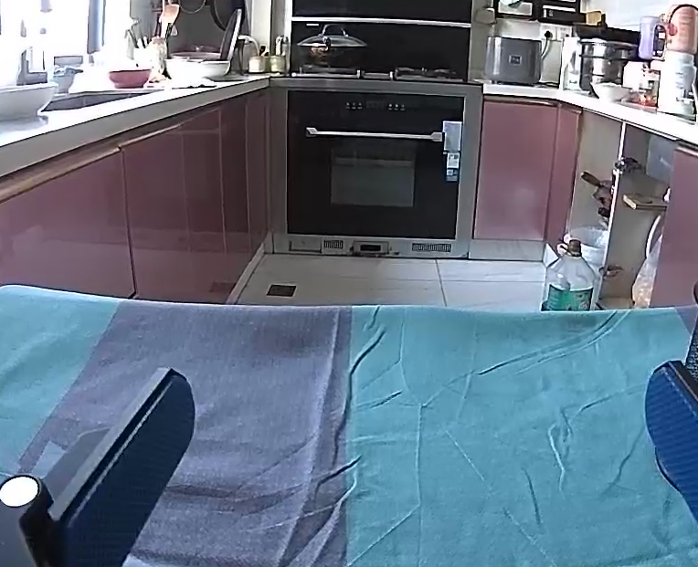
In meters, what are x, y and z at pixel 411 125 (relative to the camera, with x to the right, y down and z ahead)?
(0.257, -0.659, 2.277)

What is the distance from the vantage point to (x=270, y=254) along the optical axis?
251.7 cm

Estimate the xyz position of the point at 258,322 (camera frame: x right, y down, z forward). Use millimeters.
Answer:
(-62, 27, 382)

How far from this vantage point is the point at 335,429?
293mm

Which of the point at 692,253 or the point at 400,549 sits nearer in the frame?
the point at 400,549

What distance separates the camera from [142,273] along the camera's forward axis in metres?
1.163

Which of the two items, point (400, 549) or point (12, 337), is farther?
point (12, 337)

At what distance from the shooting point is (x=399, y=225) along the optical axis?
8.093 ft

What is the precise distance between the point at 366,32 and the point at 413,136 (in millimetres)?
646

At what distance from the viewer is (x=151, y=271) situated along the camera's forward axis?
1206 millimetres

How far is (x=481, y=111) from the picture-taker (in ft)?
7.313

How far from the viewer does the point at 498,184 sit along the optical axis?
2360 millimetres

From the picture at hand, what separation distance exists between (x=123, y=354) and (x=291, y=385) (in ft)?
0.374

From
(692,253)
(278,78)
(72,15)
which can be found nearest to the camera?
(692,253)

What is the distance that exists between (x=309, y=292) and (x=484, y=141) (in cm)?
97.2

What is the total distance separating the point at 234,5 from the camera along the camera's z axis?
2524 millimetres

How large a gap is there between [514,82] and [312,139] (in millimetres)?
916

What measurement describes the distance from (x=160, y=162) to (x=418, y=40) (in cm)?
174.0

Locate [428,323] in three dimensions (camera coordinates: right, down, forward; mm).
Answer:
(55, 28, 386)

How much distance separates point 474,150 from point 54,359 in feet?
7.179

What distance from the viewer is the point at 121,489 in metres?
0.084

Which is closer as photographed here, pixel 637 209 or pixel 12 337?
pixel 12 337

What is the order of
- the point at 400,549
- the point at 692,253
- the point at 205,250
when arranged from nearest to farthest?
1. the point at 400,549
2. the point at 692,253
3. the point at 205,250
